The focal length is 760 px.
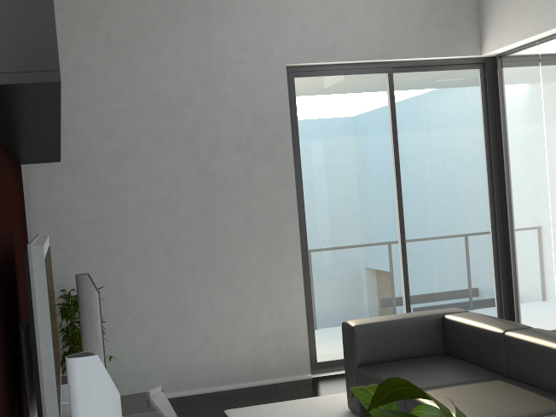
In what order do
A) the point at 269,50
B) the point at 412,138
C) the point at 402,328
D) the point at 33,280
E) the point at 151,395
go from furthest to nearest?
the point at 412,138 → the point at 269,50 → the point at 402,328 → the point at 151,395 → the point at 33,280

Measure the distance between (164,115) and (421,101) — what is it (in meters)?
2.38

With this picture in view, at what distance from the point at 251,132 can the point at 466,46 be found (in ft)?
7.08

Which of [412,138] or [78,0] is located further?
[412,138]

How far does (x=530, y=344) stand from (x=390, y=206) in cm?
260

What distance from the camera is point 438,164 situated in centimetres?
703

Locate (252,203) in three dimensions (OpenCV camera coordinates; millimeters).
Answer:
(-215, -43, 6402)

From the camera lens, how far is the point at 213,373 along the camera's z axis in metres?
6.30

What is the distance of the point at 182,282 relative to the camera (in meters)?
6.23

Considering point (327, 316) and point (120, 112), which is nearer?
point (120, 112)

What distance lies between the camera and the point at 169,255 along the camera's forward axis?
620cm

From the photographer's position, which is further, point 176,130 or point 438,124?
point 438,124

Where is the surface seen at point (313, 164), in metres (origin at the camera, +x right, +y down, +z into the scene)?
(0.31, -0.39, 6.66)

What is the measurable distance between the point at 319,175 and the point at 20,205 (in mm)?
2646

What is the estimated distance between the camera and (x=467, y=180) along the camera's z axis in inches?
280

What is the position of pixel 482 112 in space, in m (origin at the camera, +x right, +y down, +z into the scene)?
(1.88, -0.89, 7.15)

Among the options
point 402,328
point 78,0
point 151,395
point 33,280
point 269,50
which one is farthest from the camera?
point 269,50

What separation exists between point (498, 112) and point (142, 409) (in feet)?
14.5

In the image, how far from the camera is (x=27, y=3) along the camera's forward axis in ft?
6.87

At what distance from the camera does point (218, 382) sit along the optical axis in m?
6.31

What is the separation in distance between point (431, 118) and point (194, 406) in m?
3.33

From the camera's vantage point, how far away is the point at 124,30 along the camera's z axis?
611 centimetres

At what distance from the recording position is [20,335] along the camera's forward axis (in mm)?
3359
